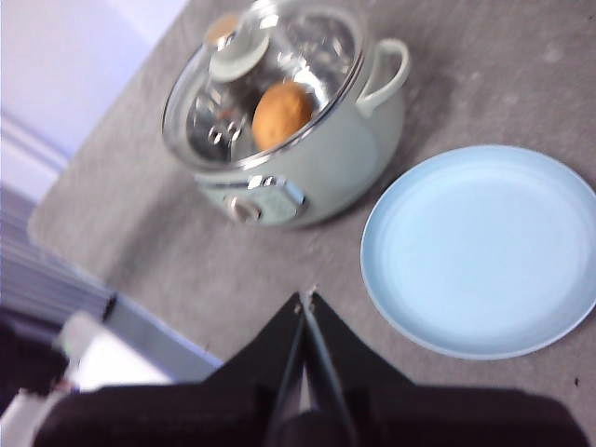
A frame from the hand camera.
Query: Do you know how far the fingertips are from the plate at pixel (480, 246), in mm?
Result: 290
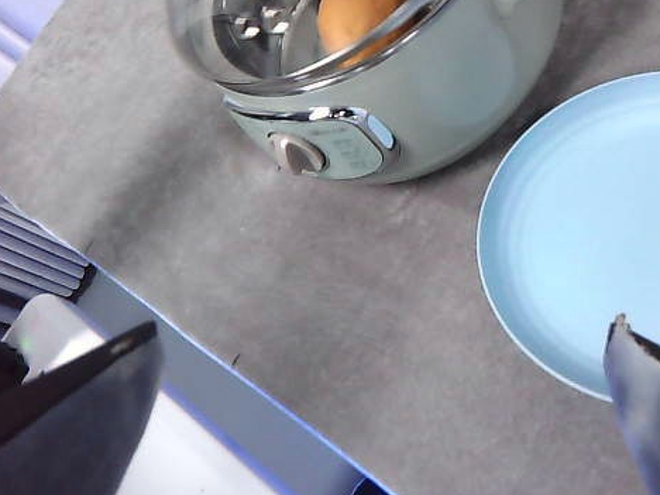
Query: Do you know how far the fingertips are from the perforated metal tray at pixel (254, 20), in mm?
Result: 391
